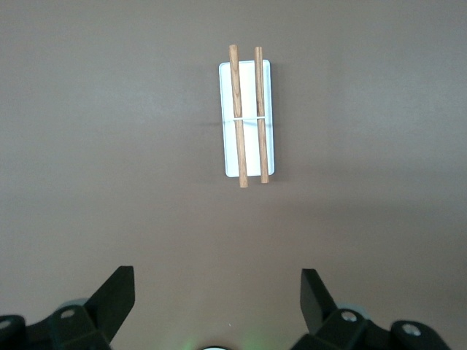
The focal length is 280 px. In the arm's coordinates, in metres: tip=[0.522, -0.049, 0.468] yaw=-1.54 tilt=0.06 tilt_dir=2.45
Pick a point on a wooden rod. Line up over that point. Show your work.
Wooden rod: pixel (232, 49)
Where the gripper would land: (239, 178)
Offset right in the image: about -0.005 m
Offset up in the image: about 0.234 m
Image right, in the arm's axes = (cos(yaw), sin(yaw)) = (cos(-1.54), sin(-1.54)) = (0.031, -1.000)
Image up, in the arm's axes = (-sin(yaw), cos(yaw)) = (1.000, 0.031)
Move = offset right * image right + offset up * image up = -0.005 * (0.031, -1.000) + 0.234 * (1.000, 0.031) = (0.234, 0.012) m
Goal = tip + move = (0.522, -0.049) + (0.234, 0.012) = (0.756, -0.037) m
Distance to move = sqrt(0.234^2 + 0.012^2) = 0.234 m
Lined up before the move (within 0.02 m)? 0.234 >= 0.02, so no
